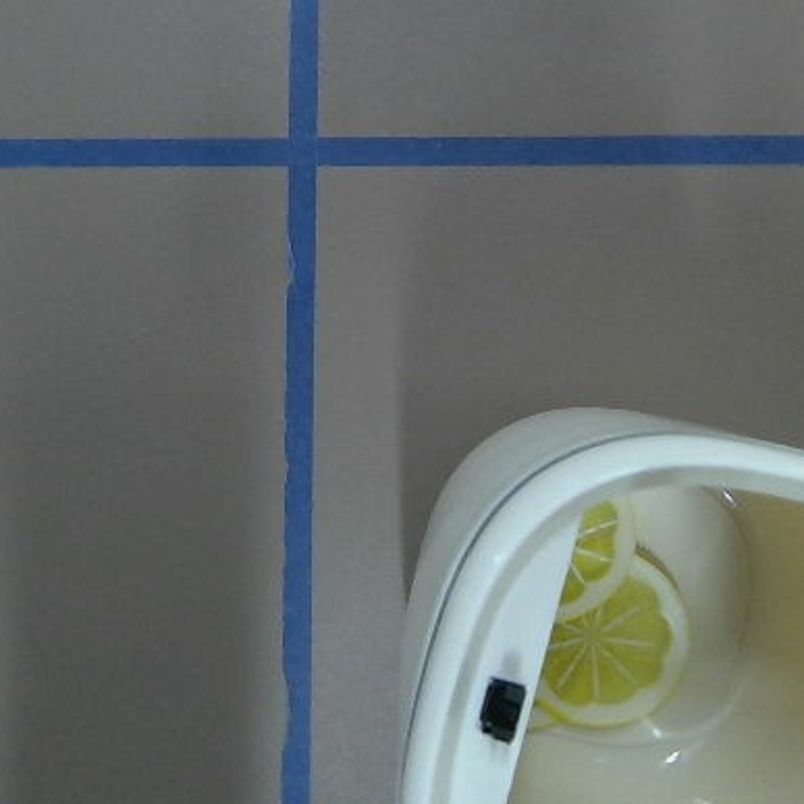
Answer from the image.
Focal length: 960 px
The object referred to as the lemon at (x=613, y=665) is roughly 6.3 centimetres long.
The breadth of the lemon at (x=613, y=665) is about 4.1 centimetres.
